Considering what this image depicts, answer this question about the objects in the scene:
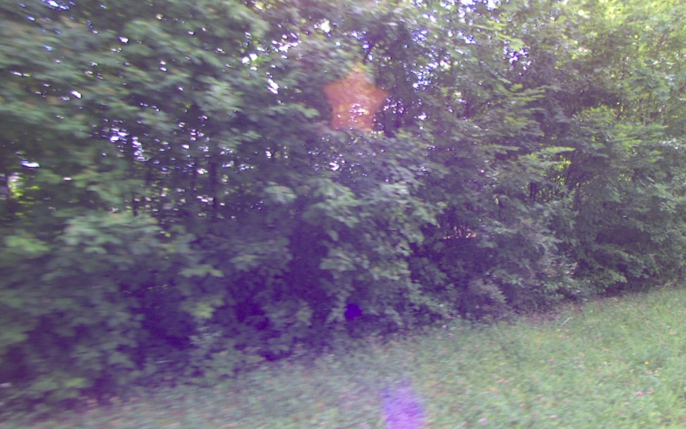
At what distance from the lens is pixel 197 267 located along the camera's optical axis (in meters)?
4.16

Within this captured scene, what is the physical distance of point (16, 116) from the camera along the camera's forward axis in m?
3.09

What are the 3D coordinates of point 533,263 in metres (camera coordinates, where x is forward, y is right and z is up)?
(7.25, 2.37, -0.59)

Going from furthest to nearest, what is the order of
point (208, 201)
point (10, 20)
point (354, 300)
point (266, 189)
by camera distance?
1. point (354, 300)
2. point (208, 201)
3. point (266, 189)
4. point (10, 20)

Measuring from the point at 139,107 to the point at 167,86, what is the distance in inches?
14.4

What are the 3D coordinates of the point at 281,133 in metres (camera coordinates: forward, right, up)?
(4.78, -0.51, 0.64)

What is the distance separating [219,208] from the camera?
5140 mm

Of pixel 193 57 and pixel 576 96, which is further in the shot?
pixel 576 96

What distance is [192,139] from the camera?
12.9 feet

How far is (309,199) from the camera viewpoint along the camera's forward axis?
4.62 meters

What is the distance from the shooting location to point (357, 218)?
202 inches

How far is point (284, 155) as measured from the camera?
5.95m

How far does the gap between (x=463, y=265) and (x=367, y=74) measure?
12.1 feet

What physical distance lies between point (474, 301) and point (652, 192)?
370cm

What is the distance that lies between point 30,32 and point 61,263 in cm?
127

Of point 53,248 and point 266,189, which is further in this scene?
point 266,189

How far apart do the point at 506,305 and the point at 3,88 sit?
591 centimetres

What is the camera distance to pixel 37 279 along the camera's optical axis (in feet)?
11.0

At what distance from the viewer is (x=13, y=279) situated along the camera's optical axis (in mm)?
3459

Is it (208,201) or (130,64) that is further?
(208,201)

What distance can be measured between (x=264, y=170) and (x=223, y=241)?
62 centimetres

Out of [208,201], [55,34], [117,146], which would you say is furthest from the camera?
[208,201]

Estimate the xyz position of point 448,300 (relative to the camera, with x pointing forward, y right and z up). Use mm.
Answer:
(6874, 1246, -975)
